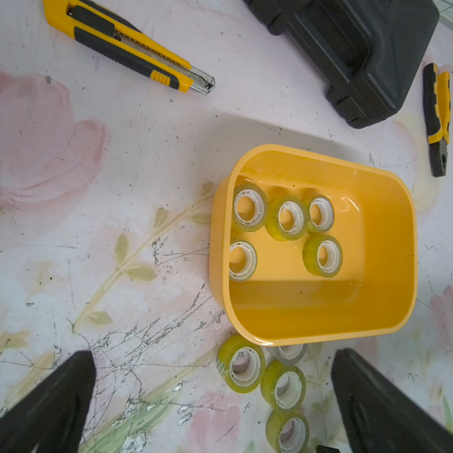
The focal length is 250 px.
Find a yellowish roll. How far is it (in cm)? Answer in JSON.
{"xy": [245, 191], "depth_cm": 26.7}
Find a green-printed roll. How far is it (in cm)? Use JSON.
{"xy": [325, 269], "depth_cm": 30.0}
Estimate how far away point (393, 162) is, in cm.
37.8
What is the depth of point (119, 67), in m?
0.242
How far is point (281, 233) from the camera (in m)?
0.276
